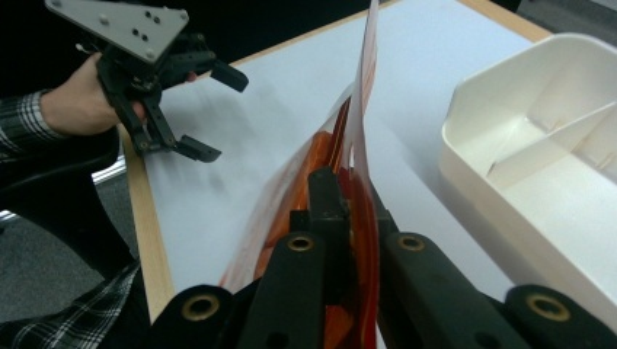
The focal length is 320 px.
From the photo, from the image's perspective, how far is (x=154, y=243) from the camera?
0.32 metres

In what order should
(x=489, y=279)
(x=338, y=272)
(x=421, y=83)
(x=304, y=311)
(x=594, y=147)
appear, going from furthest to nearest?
(x=421, y=83) → (x=594, y=147) → (x=489, y=279) → (x=338, y=272) → (x=304, y=311)

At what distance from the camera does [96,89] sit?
289 mm

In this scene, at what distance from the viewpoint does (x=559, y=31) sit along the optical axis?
139.3cm

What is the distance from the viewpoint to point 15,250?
3.774ft

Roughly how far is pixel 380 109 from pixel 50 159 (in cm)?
37.7

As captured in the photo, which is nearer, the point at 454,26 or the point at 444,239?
the point at 444,239

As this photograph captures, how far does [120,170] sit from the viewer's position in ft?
4.21

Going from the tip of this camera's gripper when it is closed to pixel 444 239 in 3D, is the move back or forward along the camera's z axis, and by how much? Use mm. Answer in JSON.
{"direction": "forward", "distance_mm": 165}

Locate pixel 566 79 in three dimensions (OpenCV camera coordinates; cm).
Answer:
(23.5, -8.6, 28.5)

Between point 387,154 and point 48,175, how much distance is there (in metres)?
0.37

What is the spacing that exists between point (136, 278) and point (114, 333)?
0.08 meters

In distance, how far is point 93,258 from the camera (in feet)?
1.63

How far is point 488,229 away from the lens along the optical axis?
27.4 centimetres

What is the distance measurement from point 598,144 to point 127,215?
1267mm

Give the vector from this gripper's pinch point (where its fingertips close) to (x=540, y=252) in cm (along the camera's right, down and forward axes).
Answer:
(16.0, 5.0, 11.6)

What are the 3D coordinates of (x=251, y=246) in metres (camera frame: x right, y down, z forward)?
(-0.052, 0.066, 0.290)

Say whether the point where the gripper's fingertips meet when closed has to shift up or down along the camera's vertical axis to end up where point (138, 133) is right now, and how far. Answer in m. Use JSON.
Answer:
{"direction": "up", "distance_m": 0.043}

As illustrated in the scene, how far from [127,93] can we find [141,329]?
0.27m

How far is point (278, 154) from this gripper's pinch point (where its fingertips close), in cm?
24.8

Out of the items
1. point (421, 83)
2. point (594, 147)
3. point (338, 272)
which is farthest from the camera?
point (421, 83)

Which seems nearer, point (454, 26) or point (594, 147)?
point (594, 147)

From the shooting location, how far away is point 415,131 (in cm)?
34.9

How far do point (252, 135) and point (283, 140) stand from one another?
0.128 feet

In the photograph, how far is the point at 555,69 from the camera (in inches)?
11.19

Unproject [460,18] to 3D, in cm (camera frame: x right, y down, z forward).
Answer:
(22.2, -22.7, 45.7)

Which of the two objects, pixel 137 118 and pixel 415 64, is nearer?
pixel 137 118
